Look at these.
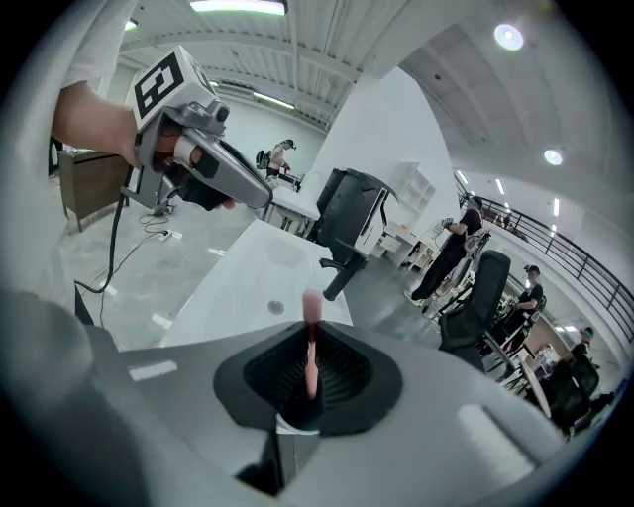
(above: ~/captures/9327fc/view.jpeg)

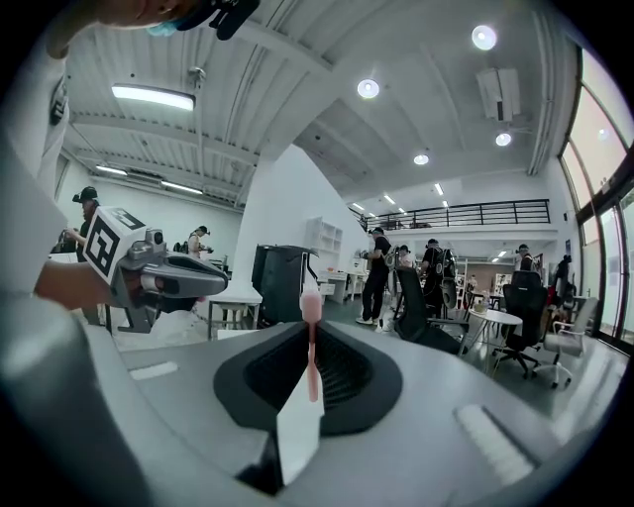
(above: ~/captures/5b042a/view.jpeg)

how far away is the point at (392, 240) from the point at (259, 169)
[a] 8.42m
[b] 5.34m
[b]
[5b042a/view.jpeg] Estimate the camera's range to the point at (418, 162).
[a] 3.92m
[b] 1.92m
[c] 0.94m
[a]
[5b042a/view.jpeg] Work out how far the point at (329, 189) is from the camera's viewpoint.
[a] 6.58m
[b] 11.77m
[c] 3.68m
[c]
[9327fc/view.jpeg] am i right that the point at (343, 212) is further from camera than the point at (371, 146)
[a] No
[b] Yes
[a]
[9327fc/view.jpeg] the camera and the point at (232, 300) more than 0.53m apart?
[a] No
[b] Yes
[a]
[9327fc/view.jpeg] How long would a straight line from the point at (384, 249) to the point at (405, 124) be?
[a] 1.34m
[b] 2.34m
[b]
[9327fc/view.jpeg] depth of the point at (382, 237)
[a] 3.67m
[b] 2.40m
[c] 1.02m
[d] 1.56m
[b]
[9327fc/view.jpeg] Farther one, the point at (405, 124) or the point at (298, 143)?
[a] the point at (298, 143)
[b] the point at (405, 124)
[a]
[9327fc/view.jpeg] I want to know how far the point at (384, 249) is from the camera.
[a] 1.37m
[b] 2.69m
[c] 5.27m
[b]
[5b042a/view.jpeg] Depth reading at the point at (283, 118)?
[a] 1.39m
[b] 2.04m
[a]
